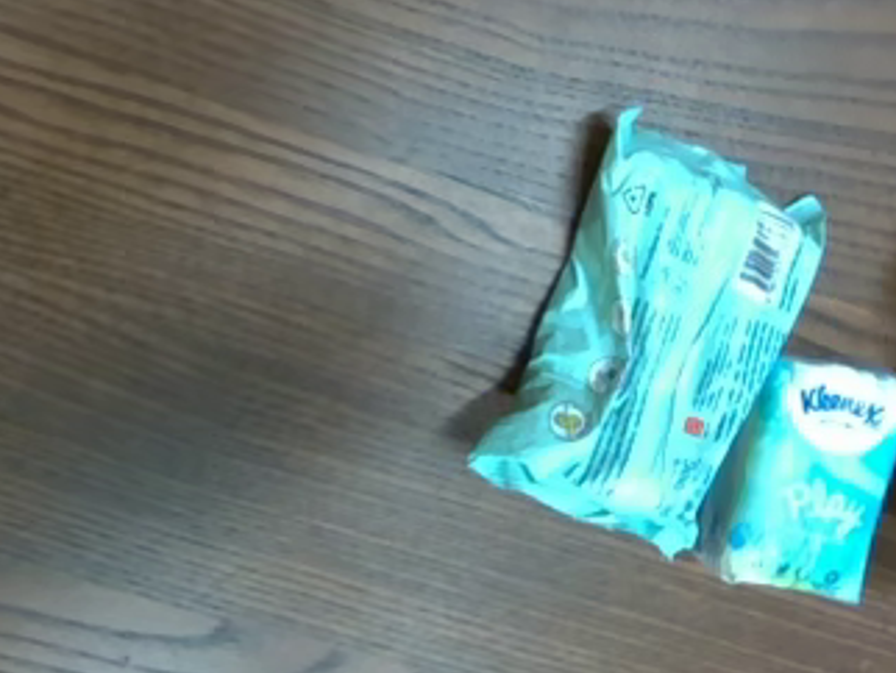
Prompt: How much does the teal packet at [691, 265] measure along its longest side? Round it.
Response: 5in

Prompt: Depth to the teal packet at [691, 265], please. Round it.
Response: 11in

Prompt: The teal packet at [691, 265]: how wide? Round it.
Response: 3in

